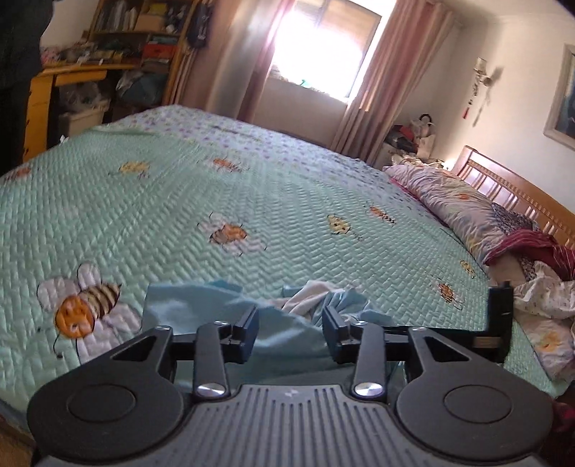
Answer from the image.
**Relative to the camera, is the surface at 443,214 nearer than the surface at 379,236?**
no

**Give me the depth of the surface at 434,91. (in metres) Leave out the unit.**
2.24

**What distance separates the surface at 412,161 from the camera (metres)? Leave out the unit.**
2.17

